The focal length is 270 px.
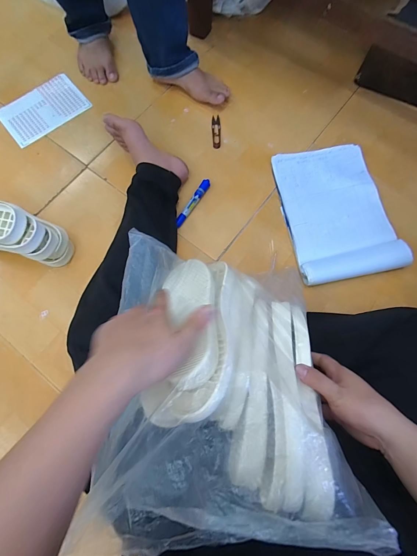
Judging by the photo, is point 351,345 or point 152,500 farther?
point 351,345

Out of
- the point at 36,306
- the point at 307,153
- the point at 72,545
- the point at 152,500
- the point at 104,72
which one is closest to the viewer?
the point at 152,500

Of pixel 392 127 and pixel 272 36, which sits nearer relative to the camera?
pixel 392 127

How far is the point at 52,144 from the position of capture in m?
0.679

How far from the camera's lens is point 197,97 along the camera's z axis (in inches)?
26.63

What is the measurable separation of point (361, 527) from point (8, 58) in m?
1.168

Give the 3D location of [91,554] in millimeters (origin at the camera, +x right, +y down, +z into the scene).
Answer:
(-190, 449, 436)

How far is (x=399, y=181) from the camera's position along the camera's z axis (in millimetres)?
641

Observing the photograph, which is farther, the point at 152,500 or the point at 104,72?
the point at 104,72

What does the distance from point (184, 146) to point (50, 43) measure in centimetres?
49.4

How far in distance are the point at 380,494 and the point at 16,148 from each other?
0.976 m

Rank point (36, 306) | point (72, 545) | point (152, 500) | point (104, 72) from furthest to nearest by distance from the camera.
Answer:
point (104, 72) > point (36, 306) > point (72, 545) > point (152, 500)

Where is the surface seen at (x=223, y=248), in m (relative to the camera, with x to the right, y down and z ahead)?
(0.034, -0.065, 0.599)

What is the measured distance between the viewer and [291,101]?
27.29 inches

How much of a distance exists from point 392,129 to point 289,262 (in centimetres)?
44.8

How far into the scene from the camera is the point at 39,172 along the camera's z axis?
2.150 feet

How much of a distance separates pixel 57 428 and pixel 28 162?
682 mm

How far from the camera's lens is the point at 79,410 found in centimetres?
22.7

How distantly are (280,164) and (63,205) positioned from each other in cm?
52.3

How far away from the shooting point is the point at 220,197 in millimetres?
628

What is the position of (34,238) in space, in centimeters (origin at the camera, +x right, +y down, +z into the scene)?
(-33.9, -7.6, 52.1)

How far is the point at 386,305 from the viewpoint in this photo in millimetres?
558

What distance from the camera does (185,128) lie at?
26.33 inches
